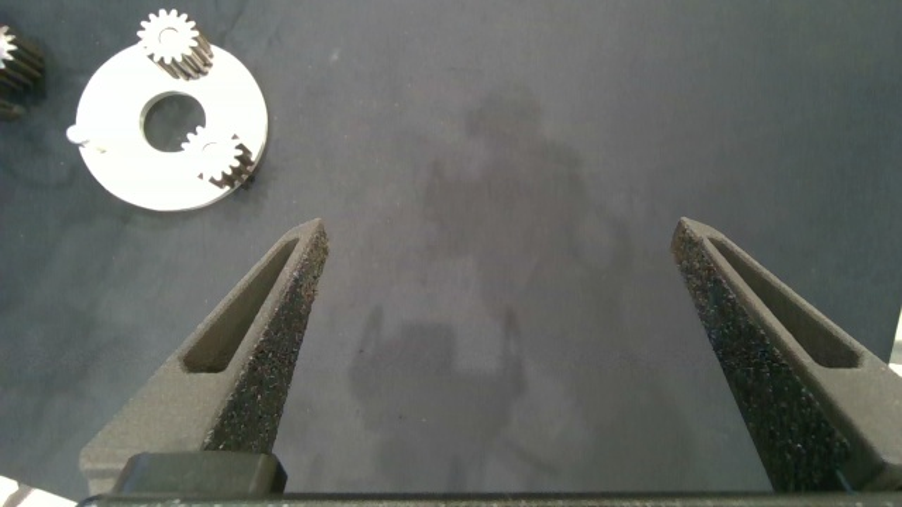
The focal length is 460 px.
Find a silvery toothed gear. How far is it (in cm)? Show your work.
Pixel: (174, 42)
Edges: (158, 64), (195, 27)
Size in pixels = √((195 − 158)² + (64 − 27)²) = 52 px
Real size ≈ 3.7 cm
Depth = focal length × real size ÷ size in pixels = 460 × 3.7 ÷ 52 = 32.7 cm
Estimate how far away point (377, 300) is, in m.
0.35
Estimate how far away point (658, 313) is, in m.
0.36
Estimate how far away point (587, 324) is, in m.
0.36
